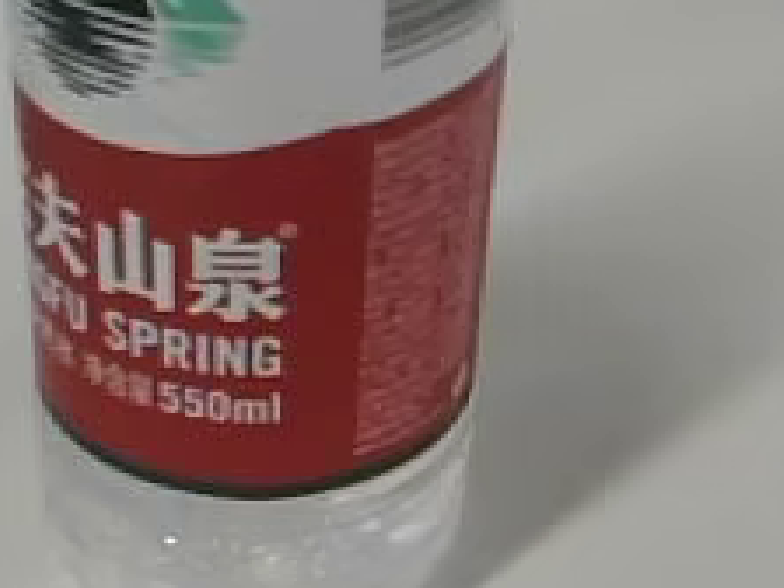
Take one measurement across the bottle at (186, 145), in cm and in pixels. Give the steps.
Real size ≈ 6.0 cm
Opposite edges: (19, 145), (495, 145)
Size in the image = 495 - 19 = 476 px
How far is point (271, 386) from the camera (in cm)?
21.8
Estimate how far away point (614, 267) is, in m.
0.328
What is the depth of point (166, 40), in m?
0.193
